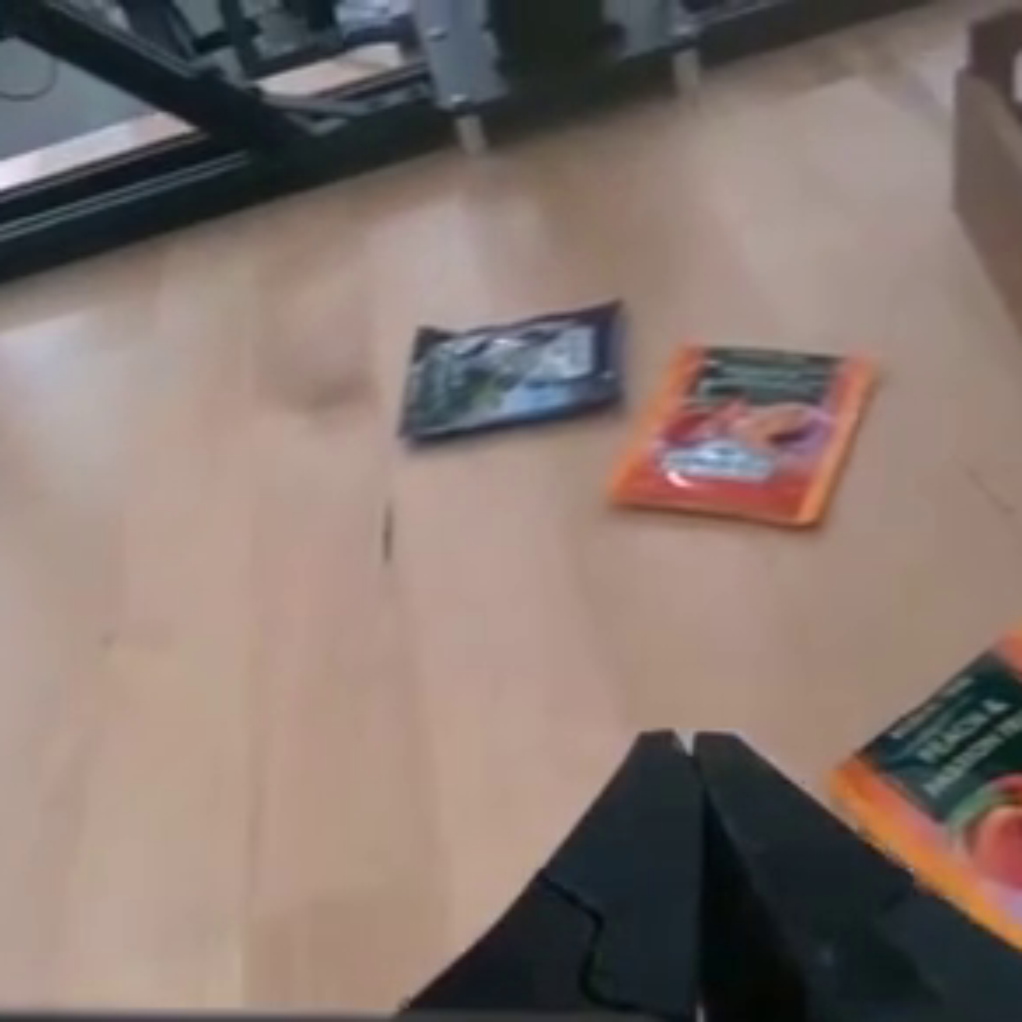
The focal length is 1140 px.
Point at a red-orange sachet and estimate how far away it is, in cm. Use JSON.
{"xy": [736, 453], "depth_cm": 33.1}
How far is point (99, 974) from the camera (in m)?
0.255
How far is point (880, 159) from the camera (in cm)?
44.8
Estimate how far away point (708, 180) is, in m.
0.468
